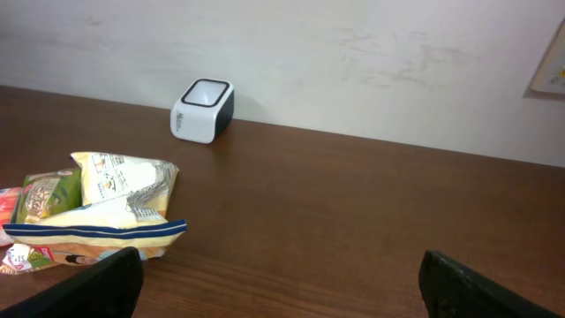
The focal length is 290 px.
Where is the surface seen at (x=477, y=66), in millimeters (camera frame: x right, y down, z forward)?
(360, -166, 518)

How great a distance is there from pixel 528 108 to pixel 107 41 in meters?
0.873

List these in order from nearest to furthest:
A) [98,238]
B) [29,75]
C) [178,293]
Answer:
1. [98,238]
2. [178,293]
3. [29,75]

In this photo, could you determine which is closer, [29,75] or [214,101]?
[214,101]

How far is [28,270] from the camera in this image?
0.265m

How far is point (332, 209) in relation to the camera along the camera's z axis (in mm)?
399

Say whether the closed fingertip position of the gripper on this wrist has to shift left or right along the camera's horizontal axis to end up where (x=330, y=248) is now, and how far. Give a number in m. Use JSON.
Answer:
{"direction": "right", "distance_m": 0.060}

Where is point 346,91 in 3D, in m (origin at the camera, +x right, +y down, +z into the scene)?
(0.136, -0.136, 0.585)

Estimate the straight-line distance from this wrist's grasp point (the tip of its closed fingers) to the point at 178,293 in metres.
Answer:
0.220

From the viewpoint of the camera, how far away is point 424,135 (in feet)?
1.957

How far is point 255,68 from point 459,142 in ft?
1.478

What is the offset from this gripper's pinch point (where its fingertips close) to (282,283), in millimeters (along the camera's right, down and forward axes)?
(2, 92, 195)

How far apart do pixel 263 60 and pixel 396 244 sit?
425 mm

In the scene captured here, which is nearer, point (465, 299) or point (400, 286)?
point (465, 299)

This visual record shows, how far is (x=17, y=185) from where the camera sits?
38.8 cm

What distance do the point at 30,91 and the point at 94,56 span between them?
21.4 cm

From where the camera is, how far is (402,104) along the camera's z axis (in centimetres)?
57.5

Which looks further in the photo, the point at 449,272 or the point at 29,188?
the point at 29,188

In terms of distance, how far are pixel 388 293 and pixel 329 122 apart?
1.303ft

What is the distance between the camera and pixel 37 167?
42.9 centimetres

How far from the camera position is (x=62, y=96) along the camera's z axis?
0.696 meters

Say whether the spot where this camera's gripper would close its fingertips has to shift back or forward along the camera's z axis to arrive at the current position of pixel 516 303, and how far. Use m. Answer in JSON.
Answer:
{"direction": "back", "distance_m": 0.035}

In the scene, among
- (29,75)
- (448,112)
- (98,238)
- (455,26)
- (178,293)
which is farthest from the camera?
(29,75)

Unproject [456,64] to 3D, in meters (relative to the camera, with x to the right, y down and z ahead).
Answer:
(0.325, -0.171, 0.522)

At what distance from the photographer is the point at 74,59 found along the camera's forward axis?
0.669 meters

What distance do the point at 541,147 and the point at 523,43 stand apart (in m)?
0.217

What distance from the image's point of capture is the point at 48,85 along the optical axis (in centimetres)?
71.6
